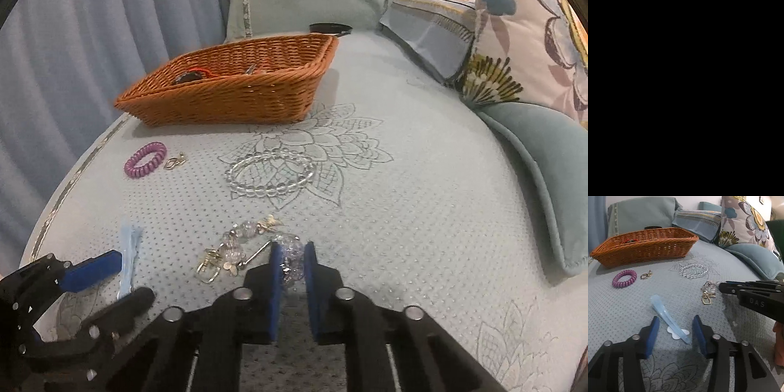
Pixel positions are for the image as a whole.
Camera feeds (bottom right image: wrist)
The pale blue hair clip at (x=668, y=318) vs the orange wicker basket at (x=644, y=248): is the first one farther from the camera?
No.
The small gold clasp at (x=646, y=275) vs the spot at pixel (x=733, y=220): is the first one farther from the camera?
No.
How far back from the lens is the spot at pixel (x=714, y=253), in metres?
Somewhere near 0.336m.
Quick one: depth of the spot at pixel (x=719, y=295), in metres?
Around 0.170m.
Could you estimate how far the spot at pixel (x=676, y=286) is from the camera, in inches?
I'd say 6.9in.
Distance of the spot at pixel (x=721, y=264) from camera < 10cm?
No.
